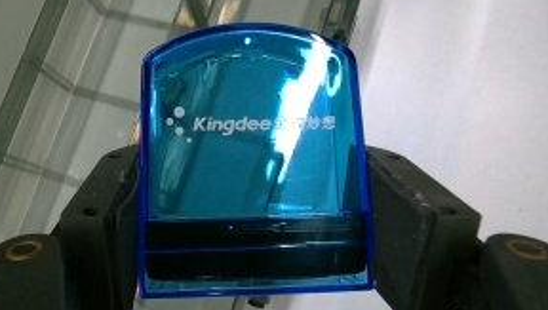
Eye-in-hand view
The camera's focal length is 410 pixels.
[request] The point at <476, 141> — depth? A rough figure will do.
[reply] 201 millimetres
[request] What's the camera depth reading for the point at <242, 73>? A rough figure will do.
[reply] 86 millimetres
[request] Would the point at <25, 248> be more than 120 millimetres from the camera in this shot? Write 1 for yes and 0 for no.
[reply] 0
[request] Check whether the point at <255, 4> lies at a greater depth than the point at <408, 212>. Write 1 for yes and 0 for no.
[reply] 1
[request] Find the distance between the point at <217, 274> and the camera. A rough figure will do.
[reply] 78 millimetres
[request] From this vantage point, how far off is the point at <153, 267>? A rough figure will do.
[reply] 77 millimetres
